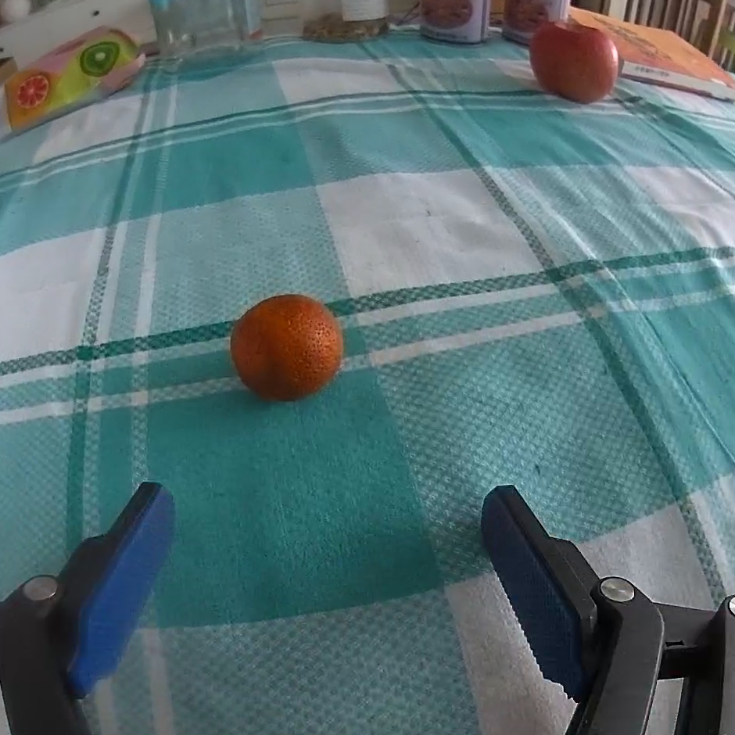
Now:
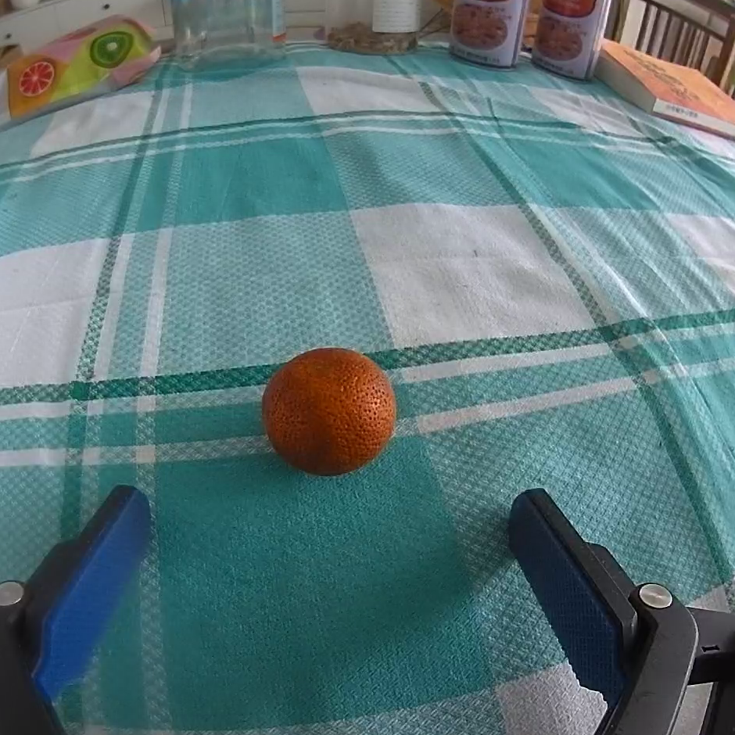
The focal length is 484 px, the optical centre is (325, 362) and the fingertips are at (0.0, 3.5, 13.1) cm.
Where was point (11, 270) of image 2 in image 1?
[22, 261]
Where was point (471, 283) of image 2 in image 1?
[422, 238]
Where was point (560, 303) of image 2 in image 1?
[507, 251]
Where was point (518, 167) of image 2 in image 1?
[477, 134]
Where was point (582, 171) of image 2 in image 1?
[541, 134]
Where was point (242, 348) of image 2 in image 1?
[220, 307]
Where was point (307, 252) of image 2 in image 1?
[277, 224]
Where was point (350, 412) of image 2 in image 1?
[296, 340]
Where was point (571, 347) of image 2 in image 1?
[517, 288]
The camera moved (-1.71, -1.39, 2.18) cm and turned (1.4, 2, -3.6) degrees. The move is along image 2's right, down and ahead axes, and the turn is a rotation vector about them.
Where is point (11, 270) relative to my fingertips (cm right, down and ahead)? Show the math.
Same point in image 1: (22, 261)
Lens distortion: too large to triangulate
Depth by eye ≈ 17.1 cm
Right of the camera ≈ -13.3 cm
Down from the camera ≈ -3.9 cm
From the fingertips = (right, down, depth) - fingertips = (-13.3, -3.9, 17.1) - (0.0, 3.5, 13.1) = (-13.3, -7.4, 4.0) cm
Is that point where the fingertips would close? no
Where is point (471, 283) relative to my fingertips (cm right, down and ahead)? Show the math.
Same point in image 1: (422, 238)
Lens distortion: small
Corrected for the turn = (422, 238) rotated by (-1.4, -2, 3.6) degrees = (411, 257)
Shift in x = 411 - 471 = -60 px
Pixels from centre = 411 - 325 = 86 px
Depth = (focal length * move right - pixels from centre * move ahead) / shift = (484 * (-1.71) - 86 * 2.18) / (-60) = (-827.64 - 187.48) / (-60) = -1015.12 / (-60) = 16.9 cm
Right of the camera ≈ 5.3 cm
Down from the camera ≈ -2.9 cm
From the fingertips = (right, down, depth) - fingertips = (5.3, -2.9, 16.9) - (0.0, 3.5, 13.1) = (5.3, -6.4, 3.8) cm
Is that point where the fingertips would close? no
